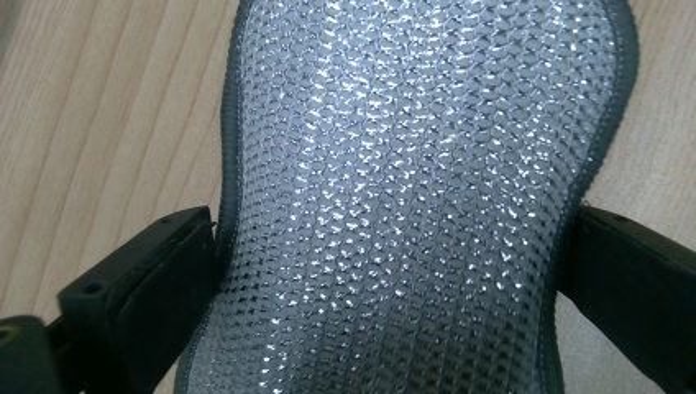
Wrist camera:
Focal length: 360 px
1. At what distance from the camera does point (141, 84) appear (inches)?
Point (141, 84) sits about 4.4 in away.
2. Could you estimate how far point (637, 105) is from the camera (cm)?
Roughly 9.9 cm.
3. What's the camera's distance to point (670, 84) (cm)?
Close to 9.7 cm.
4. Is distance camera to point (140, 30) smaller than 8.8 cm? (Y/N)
N
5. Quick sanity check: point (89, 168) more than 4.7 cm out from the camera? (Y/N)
Y
